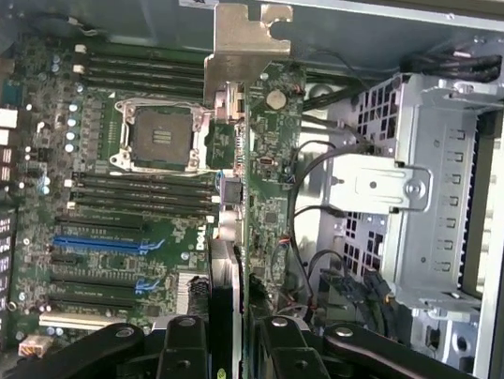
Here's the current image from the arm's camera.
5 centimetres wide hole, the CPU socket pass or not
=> no
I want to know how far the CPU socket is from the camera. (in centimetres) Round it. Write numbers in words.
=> thirty-eight centimetres
